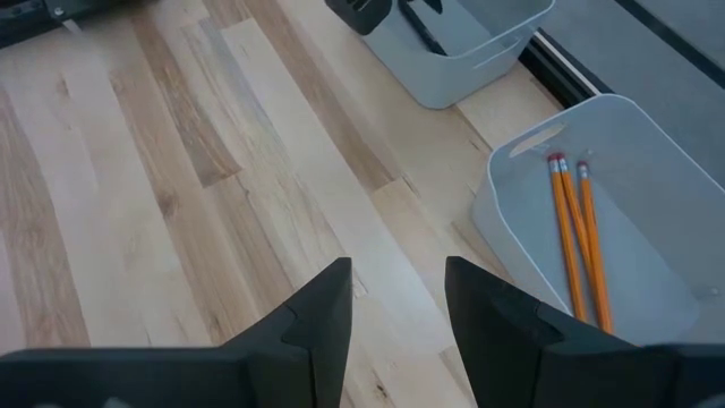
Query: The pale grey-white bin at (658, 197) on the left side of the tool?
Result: No
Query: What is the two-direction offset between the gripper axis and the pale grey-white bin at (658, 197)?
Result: Right 228 mm, down 42 mm
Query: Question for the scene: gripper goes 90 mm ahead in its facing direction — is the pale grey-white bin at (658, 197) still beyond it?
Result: Yes
